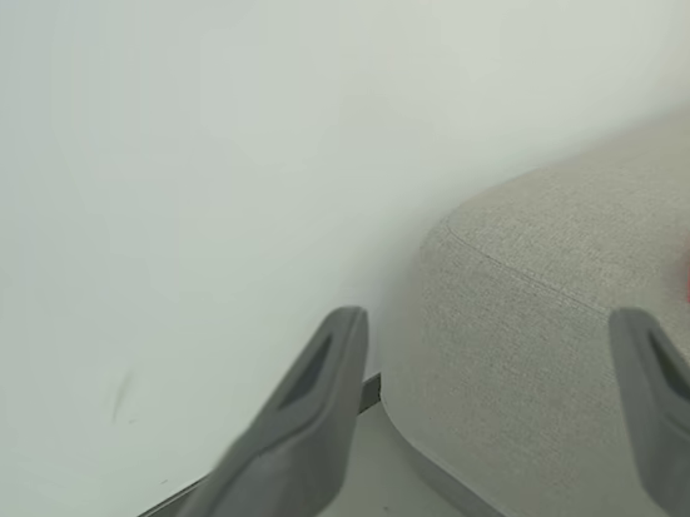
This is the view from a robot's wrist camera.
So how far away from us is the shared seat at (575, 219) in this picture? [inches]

18.8 in

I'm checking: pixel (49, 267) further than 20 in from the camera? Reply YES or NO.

NO

